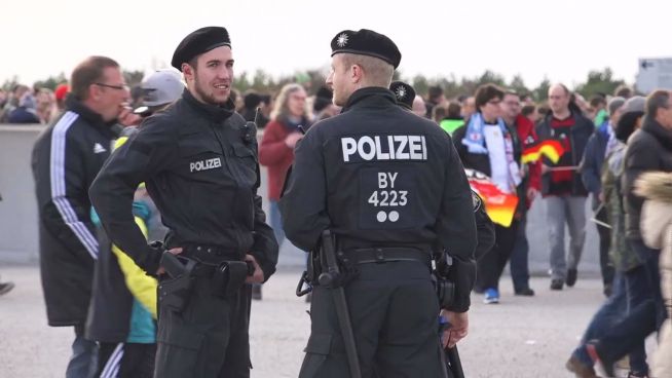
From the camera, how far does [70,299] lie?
11442mm

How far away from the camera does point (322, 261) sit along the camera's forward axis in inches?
362

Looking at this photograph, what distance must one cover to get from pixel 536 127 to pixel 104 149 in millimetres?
12108

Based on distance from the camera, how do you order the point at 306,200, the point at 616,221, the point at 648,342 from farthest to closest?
the point at 648,342 → the point at 616,221 → the point at 306,200

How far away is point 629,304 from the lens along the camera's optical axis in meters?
14.1

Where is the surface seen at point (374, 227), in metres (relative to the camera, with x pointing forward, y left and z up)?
(9.10, -0.15, -0.15)

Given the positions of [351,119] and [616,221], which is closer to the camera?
[351,119]

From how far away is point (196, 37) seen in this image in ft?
32.3

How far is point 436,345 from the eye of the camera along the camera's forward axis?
928 cm

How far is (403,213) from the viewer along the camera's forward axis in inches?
360

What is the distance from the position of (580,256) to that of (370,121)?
1451 centimetres

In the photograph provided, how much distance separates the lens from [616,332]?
13774 mm

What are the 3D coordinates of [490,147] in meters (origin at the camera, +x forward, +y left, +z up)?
(20.28, -1.33, 0.36)

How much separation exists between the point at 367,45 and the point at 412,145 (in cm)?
45

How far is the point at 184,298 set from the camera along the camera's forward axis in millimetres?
9457

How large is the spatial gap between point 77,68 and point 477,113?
29.4 ft

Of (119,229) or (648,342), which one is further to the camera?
(648,342)

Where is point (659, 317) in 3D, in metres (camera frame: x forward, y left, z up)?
(13.72, -1.88, -0.75)

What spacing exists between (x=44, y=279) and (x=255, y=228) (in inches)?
72.1

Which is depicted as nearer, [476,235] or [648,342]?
[476,235]

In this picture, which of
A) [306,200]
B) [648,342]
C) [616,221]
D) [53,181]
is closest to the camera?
[306,200]

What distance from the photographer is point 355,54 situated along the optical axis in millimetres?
9359

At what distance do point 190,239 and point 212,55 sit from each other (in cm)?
80
